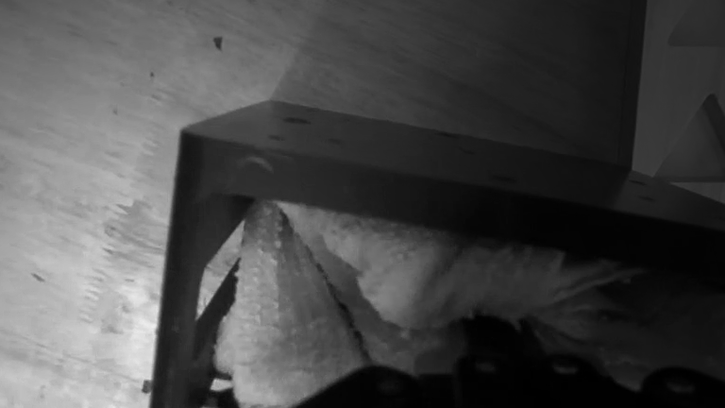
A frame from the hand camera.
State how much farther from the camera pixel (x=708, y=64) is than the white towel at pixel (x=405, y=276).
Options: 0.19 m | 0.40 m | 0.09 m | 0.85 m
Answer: 0.09 m
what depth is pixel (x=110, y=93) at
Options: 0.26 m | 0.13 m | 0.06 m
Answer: 0.26 m
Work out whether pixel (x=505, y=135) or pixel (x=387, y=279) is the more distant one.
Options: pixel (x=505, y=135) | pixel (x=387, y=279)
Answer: pixel (x=505, y=135)
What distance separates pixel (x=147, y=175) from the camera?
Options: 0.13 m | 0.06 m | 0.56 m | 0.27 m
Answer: 0.27 m
